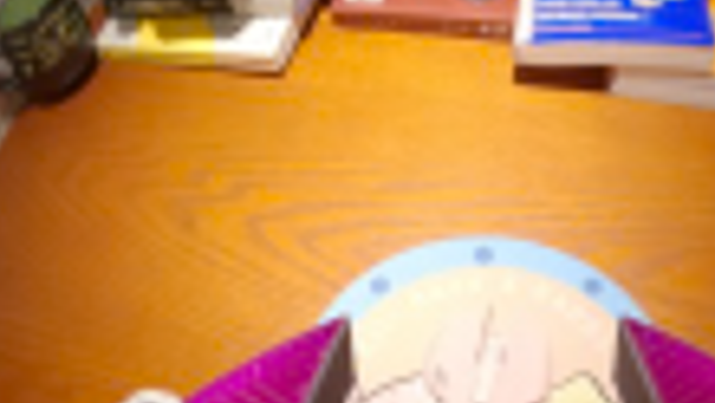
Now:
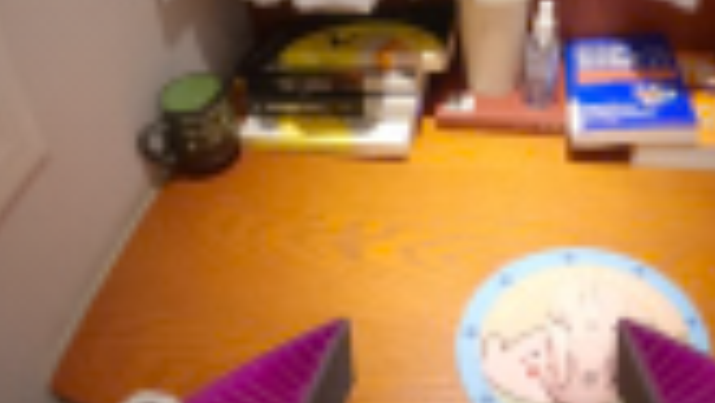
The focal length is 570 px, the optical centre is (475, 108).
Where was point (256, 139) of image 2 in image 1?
[113, 49]
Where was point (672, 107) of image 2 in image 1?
[678, 11]
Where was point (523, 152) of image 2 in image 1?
[452, 65]
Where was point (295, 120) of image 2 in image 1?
[155, 21]
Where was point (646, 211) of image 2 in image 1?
[627, 174]
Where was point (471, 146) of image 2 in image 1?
[379, 53]
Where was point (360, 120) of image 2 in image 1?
[229, 18]
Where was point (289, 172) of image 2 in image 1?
[140, 93]
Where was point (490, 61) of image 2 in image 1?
out of view
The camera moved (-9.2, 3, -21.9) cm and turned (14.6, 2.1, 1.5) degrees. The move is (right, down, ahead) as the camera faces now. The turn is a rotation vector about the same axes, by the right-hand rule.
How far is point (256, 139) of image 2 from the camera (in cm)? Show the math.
In image 1: (113, 49)
Lens distortion: too large to triangulate
Estimated depth: about 66.0 cm
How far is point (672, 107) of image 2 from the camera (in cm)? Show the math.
In image 1: (678, 11)
Lens distortion: too large to triangulate
Estimated depth: about 63.2 cm
